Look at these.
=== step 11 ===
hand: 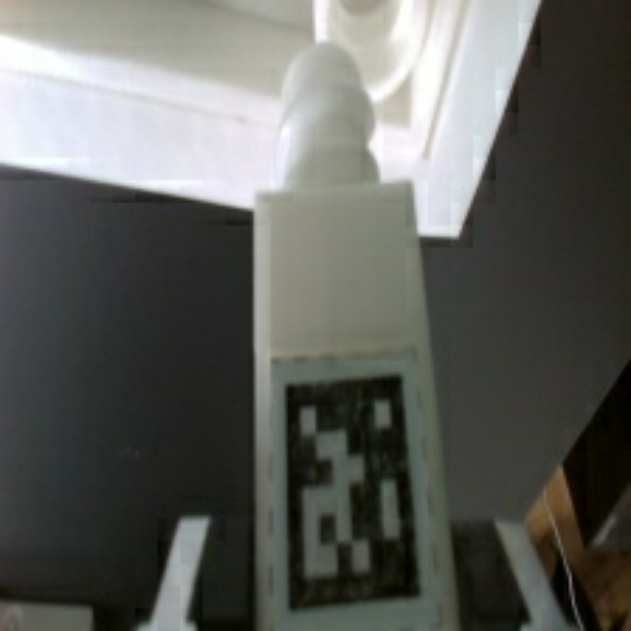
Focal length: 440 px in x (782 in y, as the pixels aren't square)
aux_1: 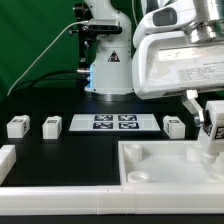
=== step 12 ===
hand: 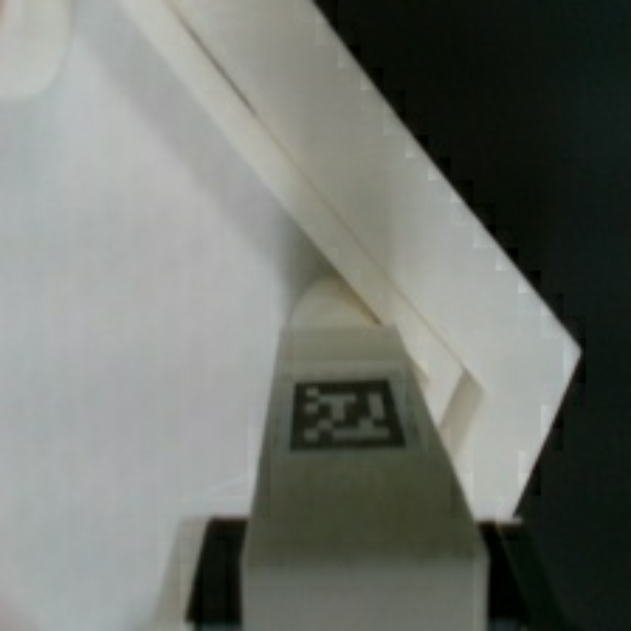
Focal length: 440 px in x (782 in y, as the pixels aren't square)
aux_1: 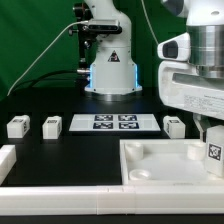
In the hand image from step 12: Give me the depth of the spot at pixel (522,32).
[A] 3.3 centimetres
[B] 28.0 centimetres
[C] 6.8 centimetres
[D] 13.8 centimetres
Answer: D
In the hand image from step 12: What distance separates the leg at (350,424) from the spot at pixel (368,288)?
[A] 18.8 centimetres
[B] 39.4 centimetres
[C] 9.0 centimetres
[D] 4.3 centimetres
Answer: D
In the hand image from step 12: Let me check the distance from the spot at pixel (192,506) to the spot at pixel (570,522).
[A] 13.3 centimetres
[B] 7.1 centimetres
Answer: A
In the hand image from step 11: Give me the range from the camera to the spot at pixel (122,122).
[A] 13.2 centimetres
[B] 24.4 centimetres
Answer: A
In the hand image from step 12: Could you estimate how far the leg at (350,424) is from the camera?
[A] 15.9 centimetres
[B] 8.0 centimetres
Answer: B
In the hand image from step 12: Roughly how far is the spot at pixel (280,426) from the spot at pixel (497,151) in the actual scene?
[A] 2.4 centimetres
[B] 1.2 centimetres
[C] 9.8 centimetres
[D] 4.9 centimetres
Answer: C
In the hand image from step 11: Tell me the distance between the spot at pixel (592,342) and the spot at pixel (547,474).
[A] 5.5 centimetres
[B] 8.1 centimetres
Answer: B
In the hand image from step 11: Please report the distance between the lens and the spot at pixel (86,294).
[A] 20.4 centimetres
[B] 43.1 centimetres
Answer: A
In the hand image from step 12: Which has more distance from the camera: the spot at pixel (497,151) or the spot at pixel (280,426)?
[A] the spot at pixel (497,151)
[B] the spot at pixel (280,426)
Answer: A
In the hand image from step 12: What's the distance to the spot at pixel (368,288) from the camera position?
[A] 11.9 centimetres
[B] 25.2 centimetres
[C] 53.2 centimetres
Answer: A
